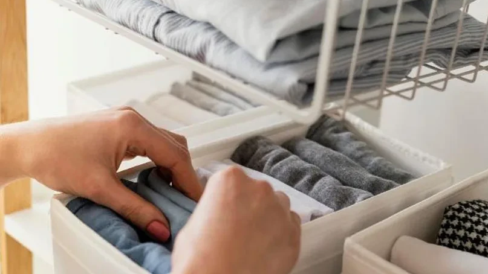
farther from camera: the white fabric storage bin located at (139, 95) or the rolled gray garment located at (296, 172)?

The white fabric storage bin.

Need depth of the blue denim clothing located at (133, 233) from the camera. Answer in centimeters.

104.2 centimeters.

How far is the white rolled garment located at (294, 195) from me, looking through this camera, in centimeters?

113.8 centimeters.

